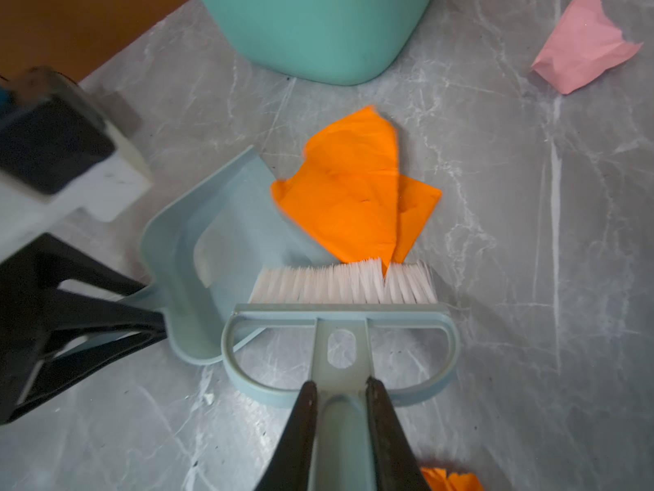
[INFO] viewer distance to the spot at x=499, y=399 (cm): 14.3
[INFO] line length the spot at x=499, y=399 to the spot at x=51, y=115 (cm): 22.2
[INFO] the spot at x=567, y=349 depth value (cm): 14.0
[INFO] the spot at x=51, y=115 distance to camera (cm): 9.6
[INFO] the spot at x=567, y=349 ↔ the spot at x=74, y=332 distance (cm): 24.8
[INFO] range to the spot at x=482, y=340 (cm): 15.2
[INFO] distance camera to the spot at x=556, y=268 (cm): 15.2
